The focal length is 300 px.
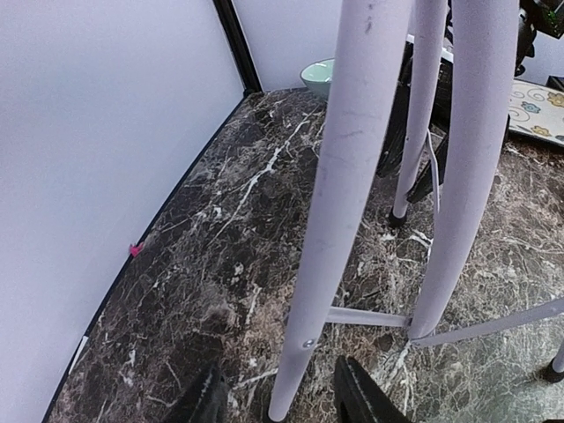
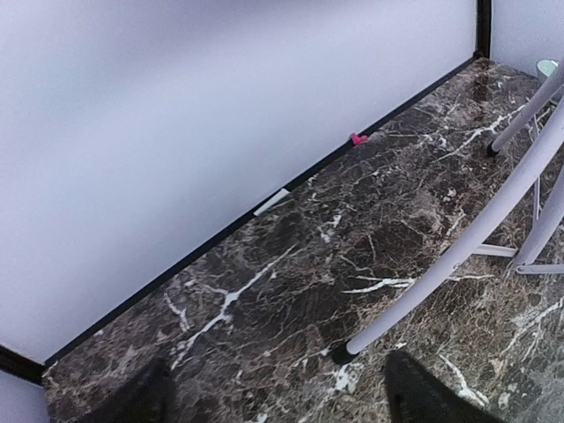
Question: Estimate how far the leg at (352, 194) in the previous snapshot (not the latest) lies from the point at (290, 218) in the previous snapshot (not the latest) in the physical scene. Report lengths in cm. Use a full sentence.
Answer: The point at (290, 218) in the previous snapshot (not the latest) and the leg at (352, 194) in the previous snapshot (not the latest) sit about 29.3 cm from each other.

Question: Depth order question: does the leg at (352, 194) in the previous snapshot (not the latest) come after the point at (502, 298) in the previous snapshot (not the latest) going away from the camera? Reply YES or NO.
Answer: NO

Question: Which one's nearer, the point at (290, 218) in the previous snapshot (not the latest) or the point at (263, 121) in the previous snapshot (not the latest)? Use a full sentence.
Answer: For the point at (290, 218) in the previous snapshot (not the latest) versus the point at (263, 121) in the previous snapshot (not the latest), closer to the camera is the point at (290, 218) in the previous snapshot (not the latest).

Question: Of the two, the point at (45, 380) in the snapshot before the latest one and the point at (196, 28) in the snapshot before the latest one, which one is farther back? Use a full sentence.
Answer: Looking at the point at (45, 380) in the snapshot before the latest one and the point at (196, 28) in the snapshot before the latest one, the one further back is the point at (196, 28) in the snapshot before the latest one.

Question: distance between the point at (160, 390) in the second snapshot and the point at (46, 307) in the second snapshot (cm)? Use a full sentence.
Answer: Measured point to point, the point at (160, 390) in the second snapshot and the point at (46, 307) in the second snapshot are 40.1 cm apart.

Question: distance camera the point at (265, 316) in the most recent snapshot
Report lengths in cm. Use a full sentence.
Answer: Along the camera's viewing axis, the point at (265, 316) in the most recent snapshot is 32.1 cm out.

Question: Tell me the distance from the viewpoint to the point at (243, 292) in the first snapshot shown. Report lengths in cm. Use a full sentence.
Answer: From the lens, the point at (243, 292) in the first snapshot shown is about 30.7 cm away.

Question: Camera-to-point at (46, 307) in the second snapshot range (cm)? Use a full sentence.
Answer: Judging by eye, the point at (46, 307) in the second snapshot is 33.6 cm from the camera.

